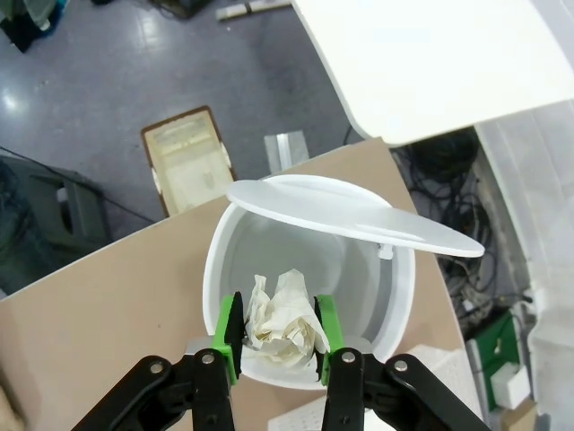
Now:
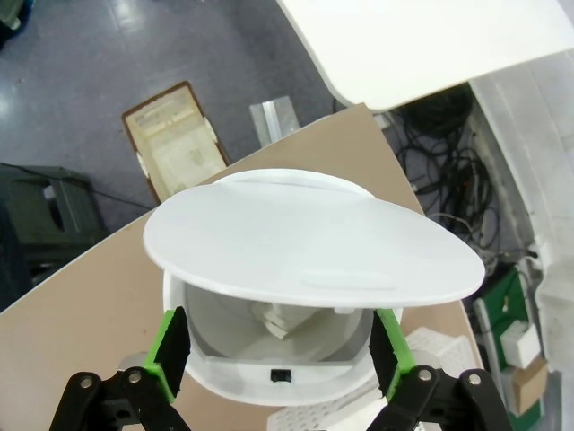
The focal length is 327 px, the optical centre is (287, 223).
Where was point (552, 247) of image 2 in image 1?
[548, 293]
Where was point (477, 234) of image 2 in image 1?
[474, 278]
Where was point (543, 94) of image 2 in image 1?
[546, 143]
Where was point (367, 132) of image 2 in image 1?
[382, 163]
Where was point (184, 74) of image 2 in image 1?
[204, 99]
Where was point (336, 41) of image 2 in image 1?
[360, 80]
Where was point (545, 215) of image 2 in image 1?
[542, 262]
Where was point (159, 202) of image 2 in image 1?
[168, 216]
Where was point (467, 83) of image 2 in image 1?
[474, 128]
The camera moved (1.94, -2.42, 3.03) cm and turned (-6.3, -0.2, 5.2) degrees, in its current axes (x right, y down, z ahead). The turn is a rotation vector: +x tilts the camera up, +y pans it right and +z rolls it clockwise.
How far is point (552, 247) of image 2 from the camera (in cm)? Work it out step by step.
Same point in image 1: (548, 293)
Lens distortion: too large to triangulate
Depth ≈ 112.5 cm
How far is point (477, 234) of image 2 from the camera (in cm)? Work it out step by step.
Same point in image 1: (474, 278)
Lens distortion: too large to triangulate
Depth ≈ 127.5 cm
